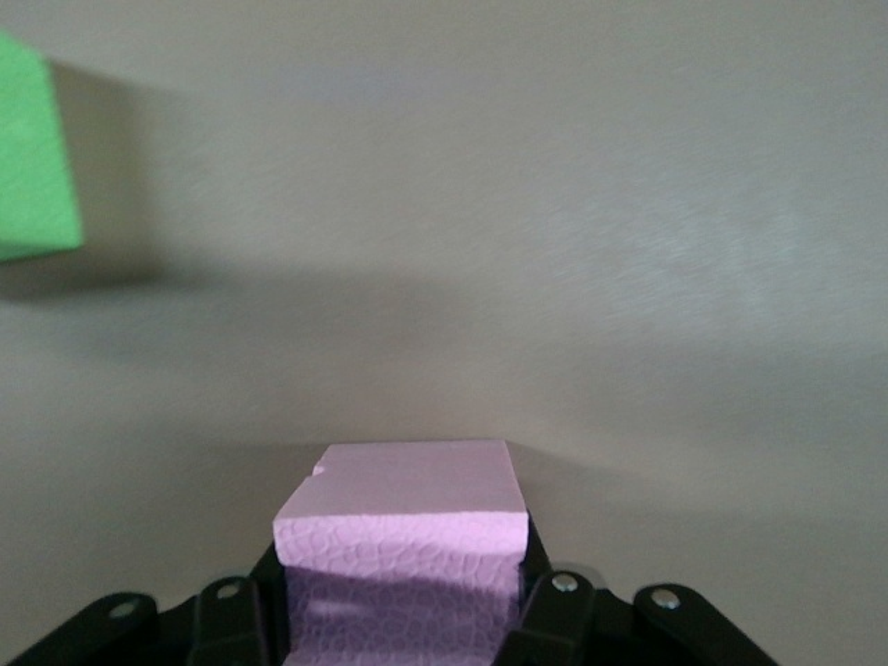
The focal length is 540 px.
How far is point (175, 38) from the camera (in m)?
0.166
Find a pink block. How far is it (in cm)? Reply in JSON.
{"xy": [403, 540], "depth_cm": 12.1}
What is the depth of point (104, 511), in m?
0.184
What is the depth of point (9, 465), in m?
0.182
